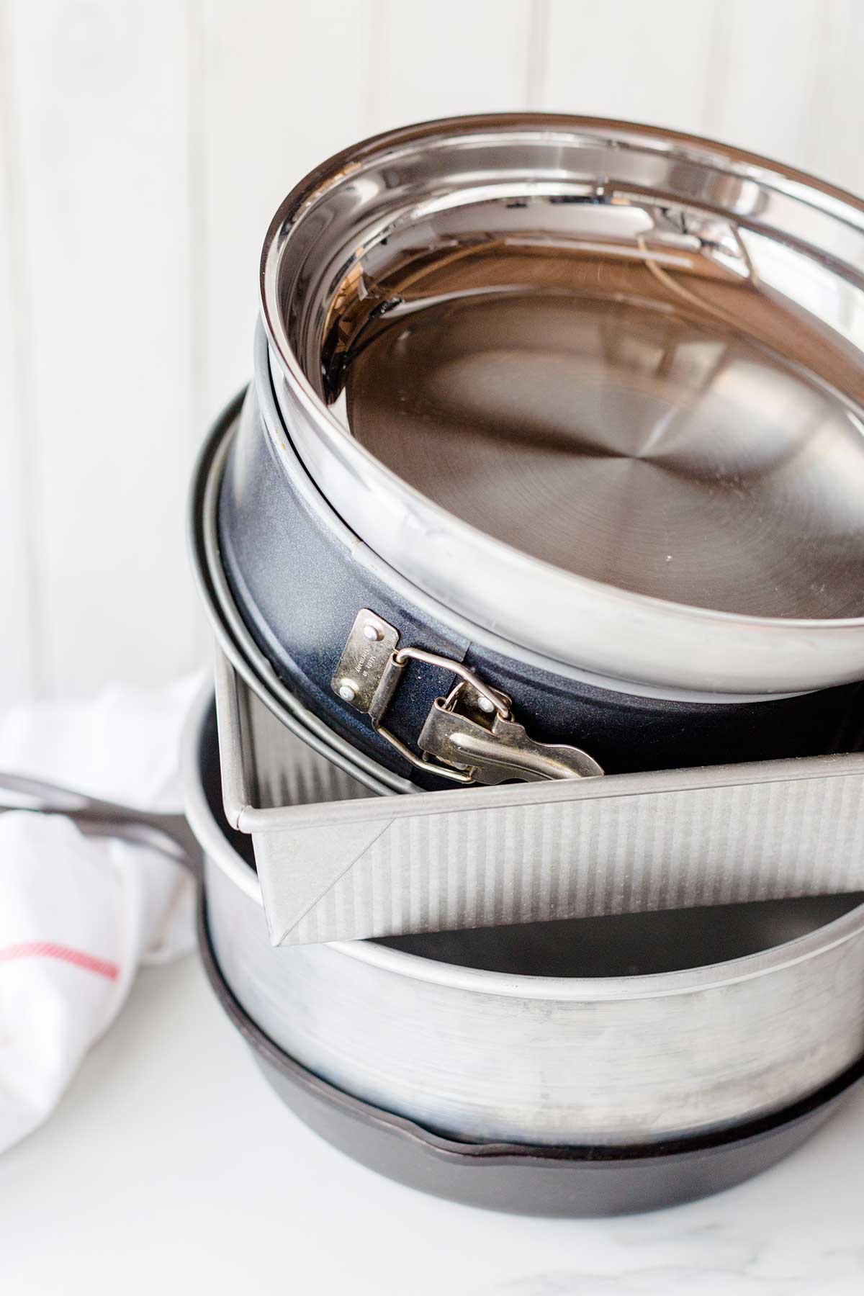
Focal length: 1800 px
**Question:** Would you mind estimating how wide the metal buckle clasp seen at (451, 719) is in metres?
**Answer:** 0.032

**Question:** I'm curious how long the metal buckle clasp seen at (451, 719) is. [metres]
**Answer:** 0.080

**Question:** Camera distance of the metal buckle clasp seen at (451, 719) in metres?
**Answer:** 0.513

